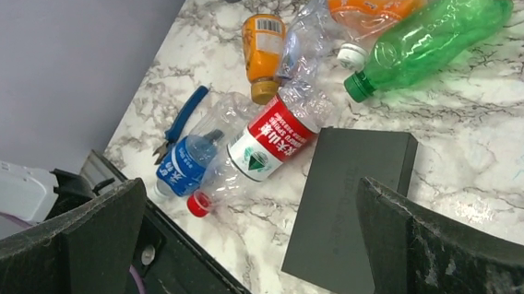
If you had to nudge the green bottle at (468, 13) out of the gripper's reach, which direction, left or right, in the camera frame would you nudge it?
Answer: right
If an ultrasonic sensor beside the lens pinged both, which echo would return last: the blue-capped bottle at (181, 170) or the green bottle at (468, 13)?
Answer: the blue-capped bottle
If the true camera distance of the green bottle at (468, 13) were mistakenly recorded as the distance of the red cap at (197, 204), would the recorded value for the red cap at (197, 204) be too low or too high?
Answer: too low
To keep a tool well away from the green bottle at (468, 13), on which side of the red cap at (197, 204) should it wait, left or right in the image?
Answer: left
If y counts upward from the bottom of the image, does min(y of the green bottle at (468, 13), y of the blue-capped bottle at (181, 170)) equal the y of the green bottle at (468, 13)?
Answer: no
Sliding a ruler held flat across the picture from its bottom edge upward, which of the blue-capped bottle at (181, 170) or the green bottle at (468, 13) does the ruler reach first?
Answer: the blue-capped bottle
